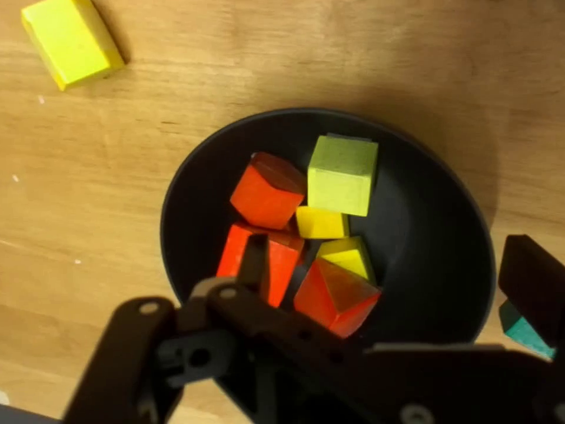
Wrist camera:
At what distance from the camera does the black bowl at <440, 235> appear? (in cm) Roughly is fine. 24 cm.
The tilted red block at <337, 297> and the pale yellow block at <343, 177>: distance? (in cm) Roughly is fine. 7 cm.
At what distance from the camera does the tilted red block at <337, 297> appear? (in cm) Roughly is fine. 24 cm.
Estimate depth: the spot at pixel <72, 243>. (in cm) Roughly is fine. 35 cm.
